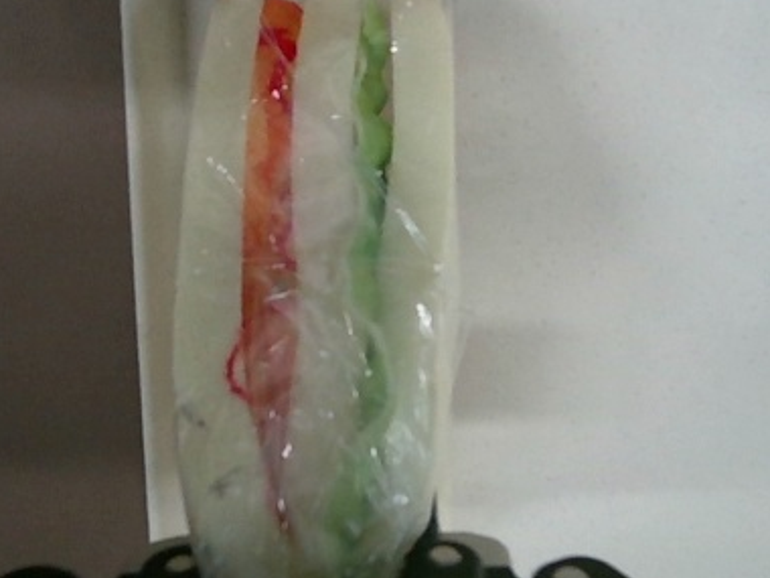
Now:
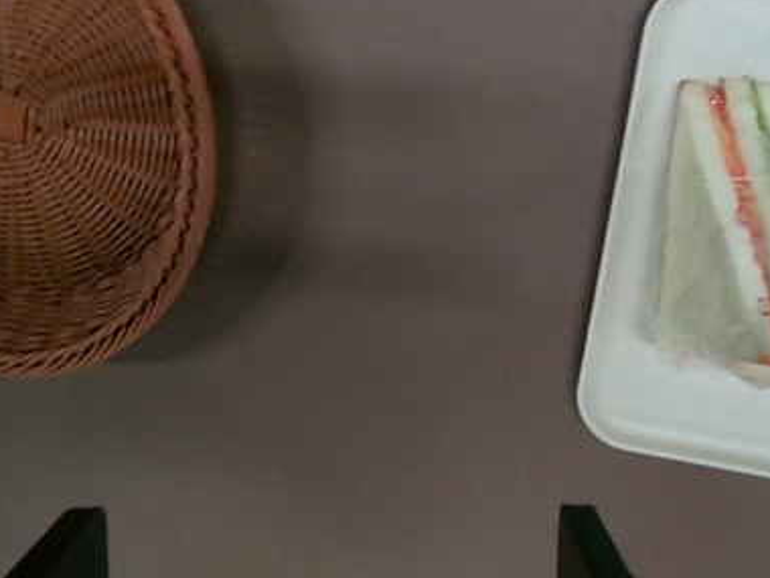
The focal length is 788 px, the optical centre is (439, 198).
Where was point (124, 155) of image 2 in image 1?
out of view
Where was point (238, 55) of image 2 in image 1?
out of view
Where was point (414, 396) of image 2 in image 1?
out of view
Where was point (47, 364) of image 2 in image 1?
out of view
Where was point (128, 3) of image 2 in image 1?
out of view
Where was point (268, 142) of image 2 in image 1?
out of view
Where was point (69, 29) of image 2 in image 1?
out of view
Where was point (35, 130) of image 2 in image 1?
out of view
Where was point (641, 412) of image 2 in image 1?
out of view
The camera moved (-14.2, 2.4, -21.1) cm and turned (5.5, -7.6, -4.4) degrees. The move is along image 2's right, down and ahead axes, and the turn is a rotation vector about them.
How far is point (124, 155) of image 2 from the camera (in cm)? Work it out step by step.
Match in image 1: out of view, so can't triangulate
Depth ≈ 45.4 cm
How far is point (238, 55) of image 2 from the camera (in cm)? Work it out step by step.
Match in image 1: out of view, so can't triangulate
Depth ≈ 44.4 cm
